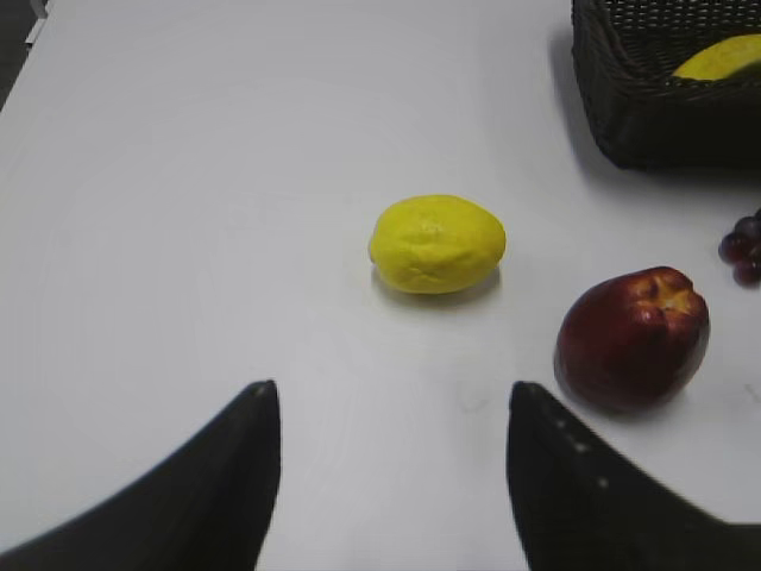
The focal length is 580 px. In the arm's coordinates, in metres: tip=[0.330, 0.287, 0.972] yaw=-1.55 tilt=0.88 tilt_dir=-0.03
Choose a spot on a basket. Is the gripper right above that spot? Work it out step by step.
Basket: at (654, 119)
Going straight down, the gripper lands at: (364, 535)
Offset right in the picture ≈ 0.177 m
Offset up in the picture ≈ 0.236 m
Picture right, in the arm's axes = (cos(yaw), sin(yaw)) = (cos(-1.55), sin(-1.55)) = (0.021, -1.000)
Picture up, in the arm's axes = (-sin(yaw), cos(yaw)) = (1.000, 0.021)
Move = offset right × picture right + offset up × picture up = 0.177 × (0.021, -1.000) + 0.236 × (1.000, 0.021) = (0.240, -0.172) m
Goal = tip + move = (0.330, 0.287) + (0.240, -0.172) = (0.570, 0.115) m
Length of the move = √(0.240² + (-0.172)²) = 0.295 m
Lined up (within 0.02 m)? 0.295 ≥ 0.02, so no
